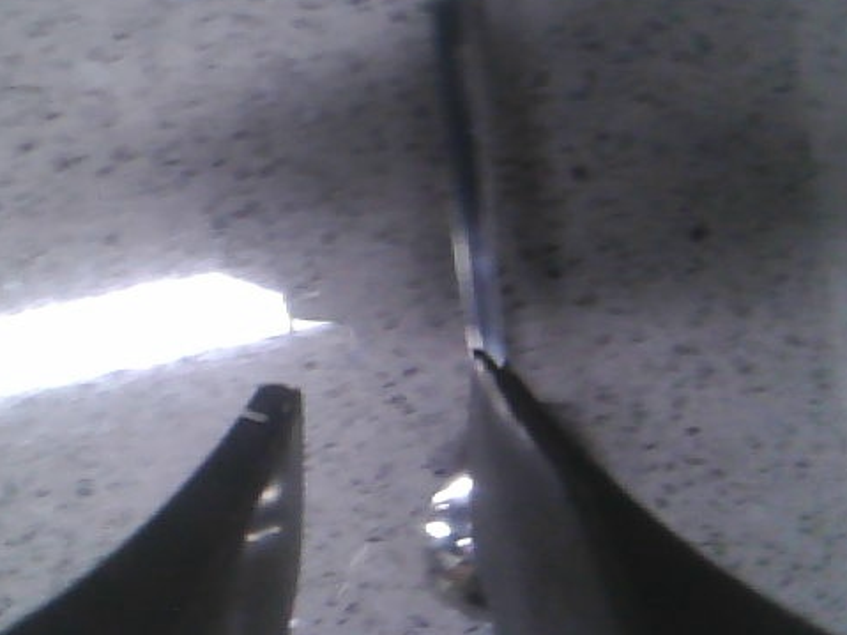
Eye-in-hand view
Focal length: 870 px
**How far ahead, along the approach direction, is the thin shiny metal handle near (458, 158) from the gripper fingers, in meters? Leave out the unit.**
0.069

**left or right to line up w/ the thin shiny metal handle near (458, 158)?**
right

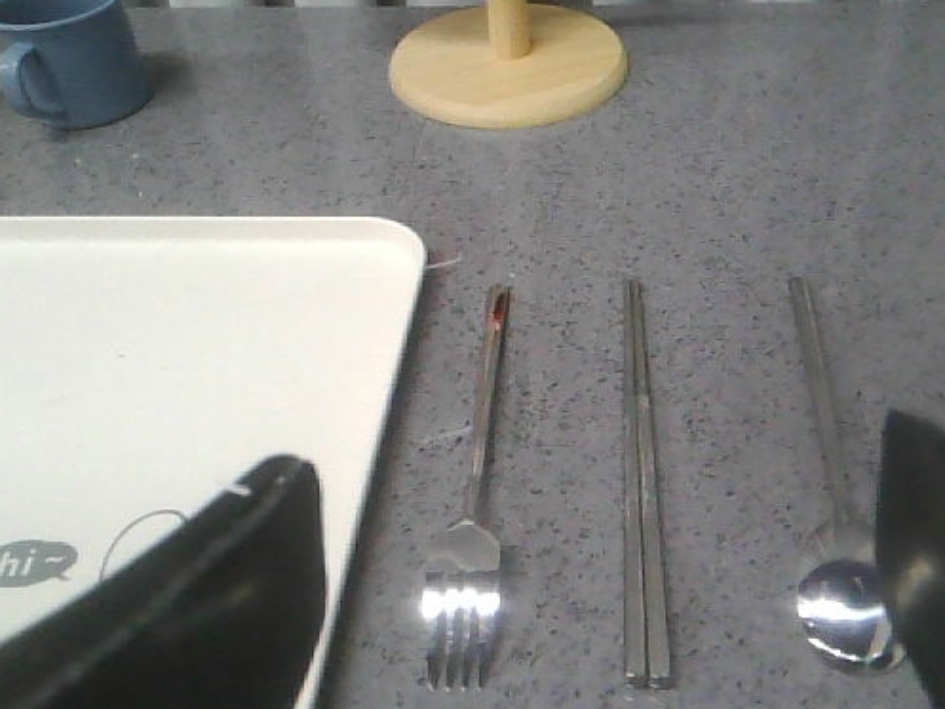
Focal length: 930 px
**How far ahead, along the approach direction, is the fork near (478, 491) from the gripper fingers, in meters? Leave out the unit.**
0.192

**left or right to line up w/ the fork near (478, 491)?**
left

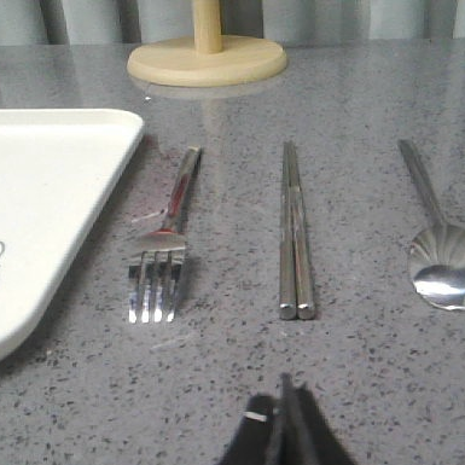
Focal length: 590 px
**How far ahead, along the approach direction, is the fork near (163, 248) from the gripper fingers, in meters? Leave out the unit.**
0.147

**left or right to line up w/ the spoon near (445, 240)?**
right

